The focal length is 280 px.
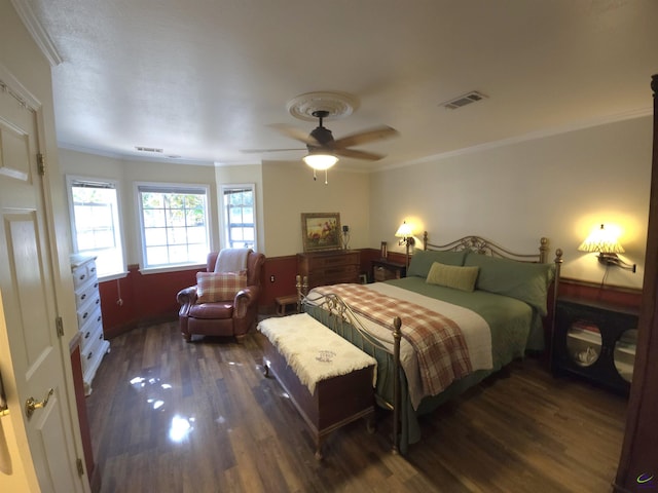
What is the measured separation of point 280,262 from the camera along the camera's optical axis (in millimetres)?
4812

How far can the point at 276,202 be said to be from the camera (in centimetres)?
469

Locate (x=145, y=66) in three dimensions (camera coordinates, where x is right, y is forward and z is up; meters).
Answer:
(-1.06, 1.62, 1.04)

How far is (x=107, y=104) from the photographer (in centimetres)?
216

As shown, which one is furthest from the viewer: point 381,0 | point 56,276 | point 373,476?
point 373,476

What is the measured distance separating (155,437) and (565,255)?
4174 mm

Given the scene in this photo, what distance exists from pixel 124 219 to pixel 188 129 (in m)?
2.15

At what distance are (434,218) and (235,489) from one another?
396 centimetres

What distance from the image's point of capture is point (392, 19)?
4.15 feet

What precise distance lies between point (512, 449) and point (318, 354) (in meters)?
1.53

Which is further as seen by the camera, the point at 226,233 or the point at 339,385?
the point at 226,233

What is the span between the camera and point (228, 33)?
1.34 metres

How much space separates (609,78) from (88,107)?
12.3 ft

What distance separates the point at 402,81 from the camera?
1855 mm

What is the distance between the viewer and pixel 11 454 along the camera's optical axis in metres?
0.98

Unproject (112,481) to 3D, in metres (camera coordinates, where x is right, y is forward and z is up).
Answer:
(-1.38, 1.80, -1.50)

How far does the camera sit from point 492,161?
358cm

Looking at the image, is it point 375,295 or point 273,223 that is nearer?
point 375,295

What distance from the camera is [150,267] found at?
14.3 ft

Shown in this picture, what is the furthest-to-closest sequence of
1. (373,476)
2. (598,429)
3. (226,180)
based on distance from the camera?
1. (226,180)
2. (598,429)
3. (373,476)

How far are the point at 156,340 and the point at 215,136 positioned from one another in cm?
280

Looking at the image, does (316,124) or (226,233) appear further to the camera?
(226,233)

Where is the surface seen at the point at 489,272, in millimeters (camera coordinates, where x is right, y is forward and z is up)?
(1882, 3293, -307)
